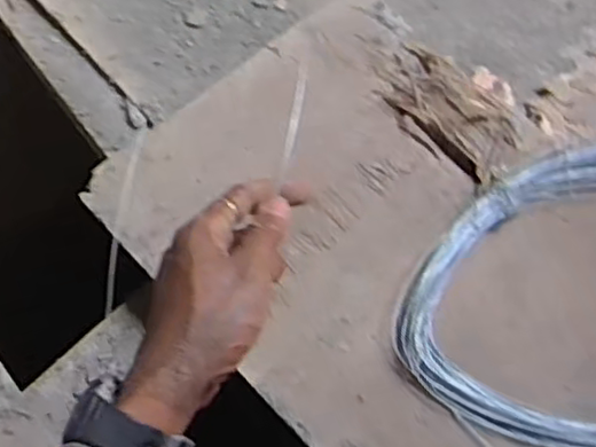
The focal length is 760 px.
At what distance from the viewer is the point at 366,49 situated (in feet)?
3.105

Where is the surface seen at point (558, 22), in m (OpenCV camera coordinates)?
(0.327, -0.259, 1.016)

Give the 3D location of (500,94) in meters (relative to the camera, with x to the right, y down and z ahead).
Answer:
(0.238, -0.157, 0.952)

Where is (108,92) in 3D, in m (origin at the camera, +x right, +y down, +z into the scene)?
(-0.235, -0.162, 0.914)

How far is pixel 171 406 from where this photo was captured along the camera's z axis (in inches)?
14.73

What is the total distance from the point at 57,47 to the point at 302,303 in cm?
45.1

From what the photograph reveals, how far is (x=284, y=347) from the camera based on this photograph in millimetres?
792

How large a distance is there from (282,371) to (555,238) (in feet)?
1.080

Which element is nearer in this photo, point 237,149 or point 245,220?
point 245,220

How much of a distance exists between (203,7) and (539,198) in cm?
46.5

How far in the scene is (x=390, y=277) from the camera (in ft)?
2.787

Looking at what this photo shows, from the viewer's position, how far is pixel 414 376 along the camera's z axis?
31.24 inches

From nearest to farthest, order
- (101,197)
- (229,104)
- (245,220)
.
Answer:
(245,220) < (101,197) < (229,104)

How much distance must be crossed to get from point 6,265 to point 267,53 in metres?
0.567

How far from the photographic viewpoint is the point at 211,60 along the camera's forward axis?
3.065 feet

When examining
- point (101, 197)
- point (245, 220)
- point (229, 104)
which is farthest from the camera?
point (229, 104)

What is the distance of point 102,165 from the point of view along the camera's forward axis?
84.8 cm

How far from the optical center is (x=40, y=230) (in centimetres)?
116.2

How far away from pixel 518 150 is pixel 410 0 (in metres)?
0.264

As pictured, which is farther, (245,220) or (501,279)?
(501,279)

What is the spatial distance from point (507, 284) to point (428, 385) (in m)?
0.146

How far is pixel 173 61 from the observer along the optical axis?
3.075 ft

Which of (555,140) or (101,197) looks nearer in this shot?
(101,197)
